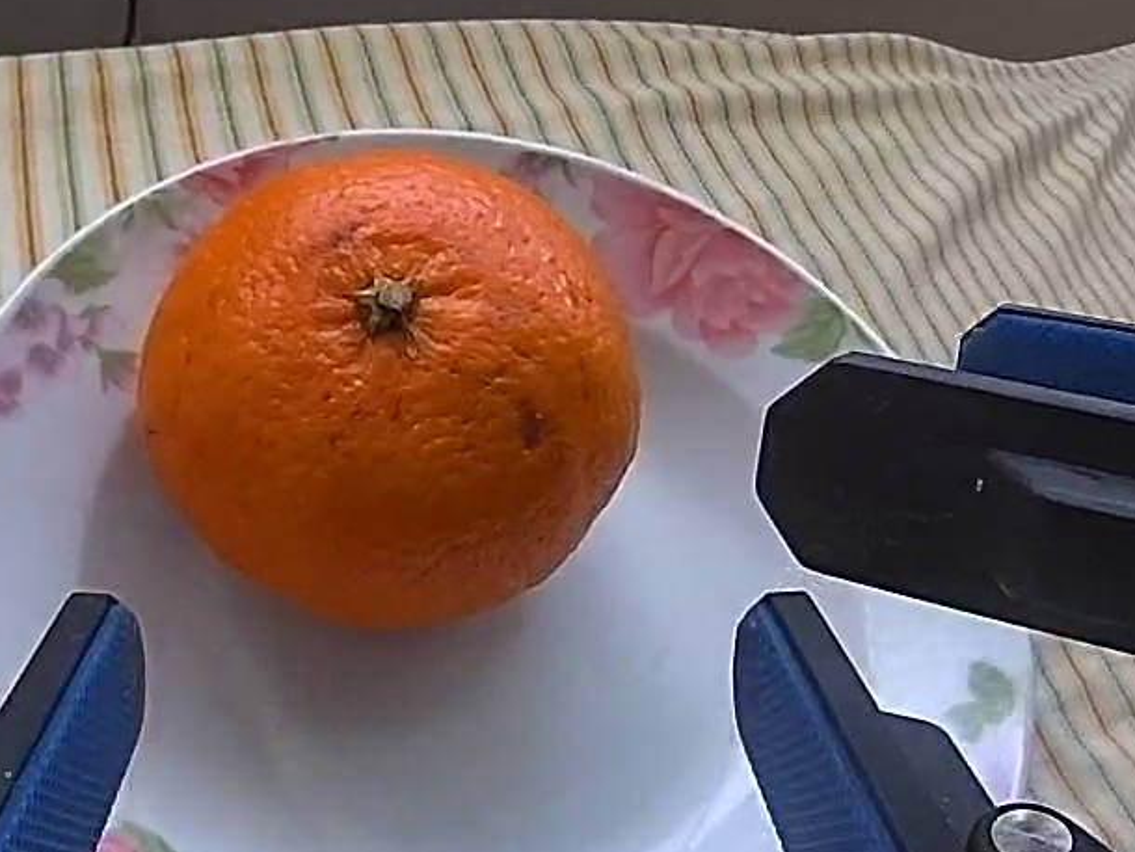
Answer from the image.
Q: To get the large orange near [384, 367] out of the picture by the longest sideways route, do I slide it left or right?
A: right
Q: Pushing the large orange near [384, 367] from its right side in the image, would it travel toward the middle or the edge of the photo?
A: the edge
